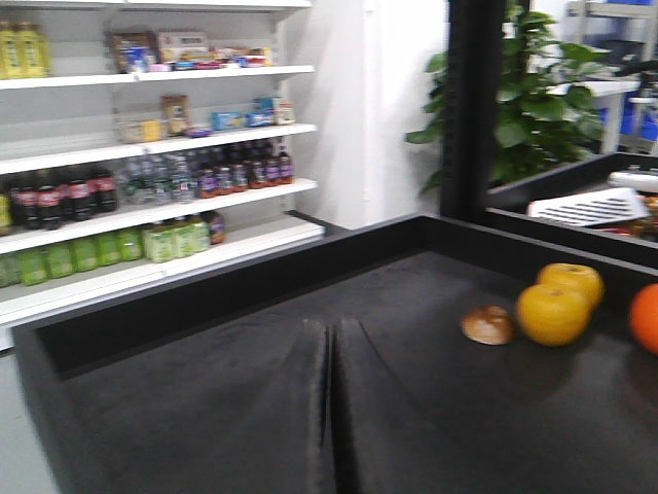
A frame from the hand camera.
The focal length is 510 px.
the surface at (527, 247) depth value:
33.2 inches
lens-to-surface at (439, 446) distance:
2.8 inches
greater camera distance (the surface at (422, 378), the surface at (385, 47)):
The surface at (385, 47)
